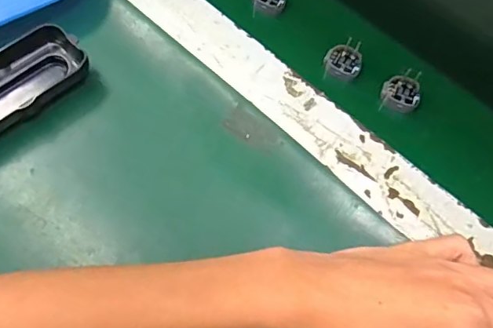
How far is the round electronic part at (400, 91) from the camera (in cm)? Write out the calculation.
Endpoints: (379, 94), (420, 94)
True size ≈ 3.2 cm
Size in pixels = 420 - 379 = 41 px
Focal length ≈ 490 px
Depth = focal length · true size / size in pixels = 490 · 3.2 / 41 = 38.2 cm
